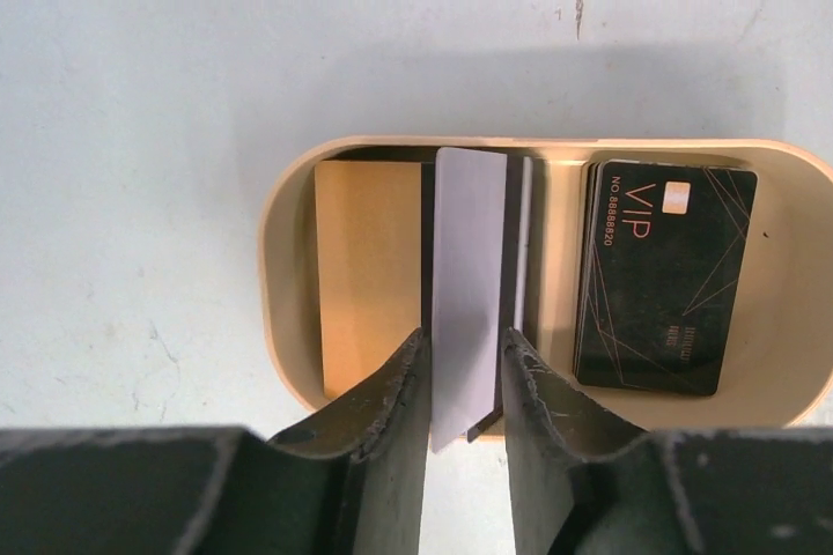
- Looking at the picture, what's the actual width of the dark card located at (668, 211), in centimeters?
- About 5.6cm, judging by the image.
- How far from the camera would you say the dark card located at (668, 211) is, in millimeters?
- Estimated at 175mm.
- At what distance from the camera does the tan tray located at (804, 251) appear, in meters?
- Roughly 0.177m.
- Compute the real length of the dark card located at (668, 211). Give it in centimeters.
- It measures roughly 8.4cm.
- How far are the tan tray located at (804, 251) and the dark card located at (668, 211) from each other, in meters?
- Around 0.052m.
